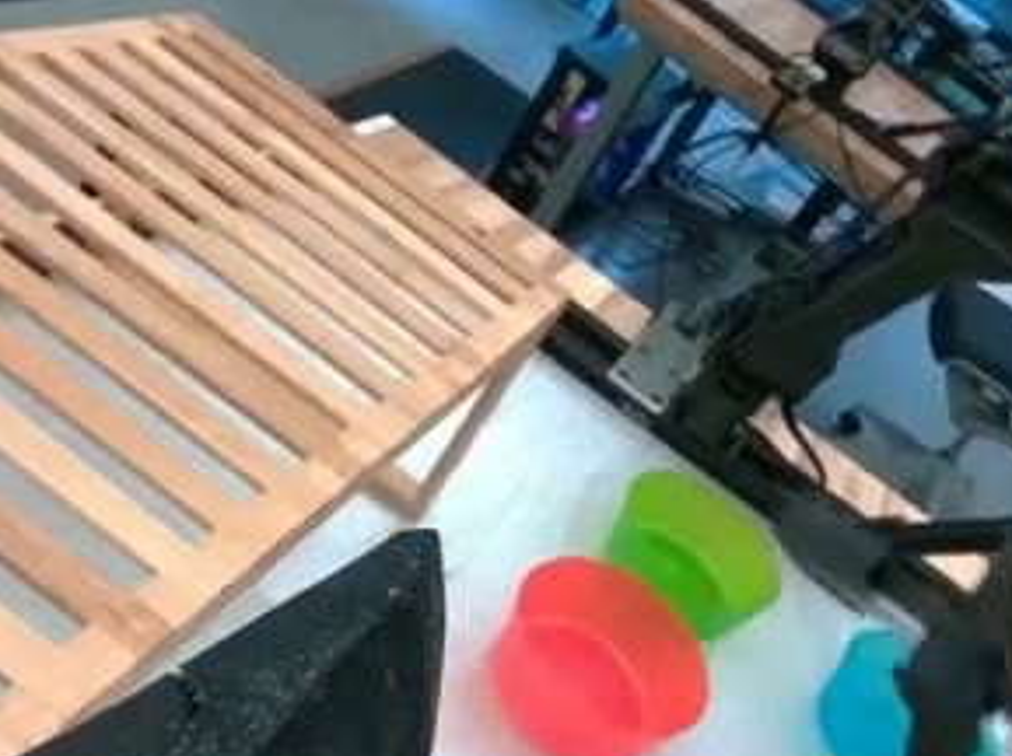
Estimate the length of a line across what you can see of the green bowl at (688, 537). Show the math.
Actual size ≈ 11.3 cm
Edge pixels: (629, 493), (762, 607)
Apparent size = √((762 - 629)² + (607 - 493)²) = 175 px
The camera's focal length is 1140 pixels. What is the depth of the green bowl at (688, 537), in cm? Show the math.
Distance = focal length × actual size / apparent size = 1140 × 11.3 / 175 = 73.6 cm
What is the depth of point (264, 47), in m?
3.040
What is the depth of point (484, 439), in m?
0.776
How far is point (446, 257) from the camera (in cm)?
55.7
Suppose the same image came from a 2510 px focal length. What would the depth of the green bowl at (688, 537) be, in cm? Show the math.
Distance = focal length × actual size / apparent size = 2510 × 11.3 / 175 = 162.1 cm
